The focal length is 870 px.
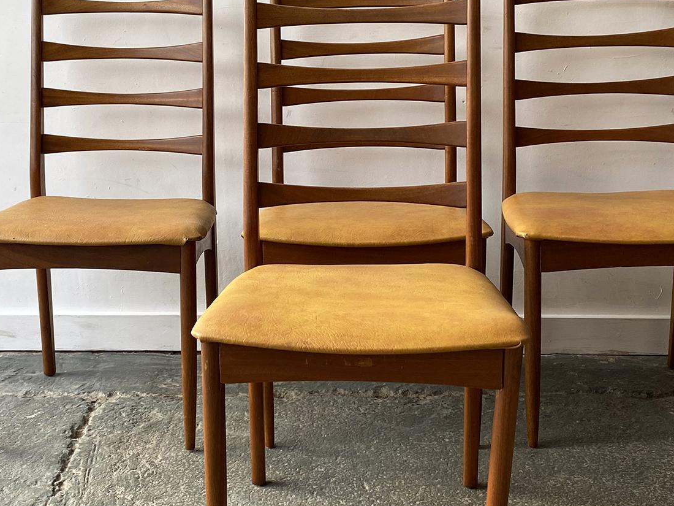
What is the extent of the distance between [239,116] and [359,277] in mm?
1021

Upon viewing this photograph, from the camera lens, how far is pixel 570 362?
7.74 feet

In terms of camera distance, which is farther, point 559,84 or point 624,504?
point 559,84

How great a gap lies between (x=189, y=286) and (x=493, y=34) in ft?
3.57

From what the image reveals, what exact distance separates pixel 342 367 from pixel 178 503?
23.0 inches

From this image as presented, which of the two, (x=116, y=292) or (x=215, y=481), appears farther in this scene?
(x=116, y=292)

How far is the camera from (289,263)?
70.3 inches

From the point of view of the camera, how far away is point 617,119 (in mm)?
2316

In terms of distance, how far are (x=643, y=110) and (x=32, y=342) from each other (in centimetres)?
180

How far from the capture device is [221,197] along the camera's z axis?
2409 mm

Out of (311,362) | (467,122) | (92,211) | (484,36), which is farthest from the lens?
(484,36)

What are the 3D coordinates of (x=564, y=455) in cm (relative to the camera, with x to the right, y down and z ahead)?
(47, 42, 180)

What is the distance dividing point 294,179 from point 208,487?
1208mm

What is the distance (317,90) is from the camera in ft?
5.70

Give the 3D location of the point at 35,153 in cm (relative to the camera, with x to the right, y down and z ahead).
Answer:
(-74, -24, 217)

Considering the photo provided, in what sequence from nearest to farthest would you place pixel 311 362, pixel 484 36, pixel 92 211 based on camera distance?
pixel 311 362
pixel 92 211
pixel 484 36

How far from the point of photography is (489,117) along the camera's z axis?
2.31 m

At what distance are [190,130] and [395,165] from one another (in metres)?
0.56

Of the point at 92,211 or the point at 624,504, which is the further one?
the point at 92,211

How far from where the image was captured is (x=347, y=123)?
234 centimetres

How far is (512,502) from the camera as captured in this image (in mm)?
1611

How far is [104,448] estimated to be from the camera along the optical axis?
1857 millimetres

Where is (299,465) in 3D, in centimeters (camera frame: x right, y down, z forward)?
(-8, 43, 177)
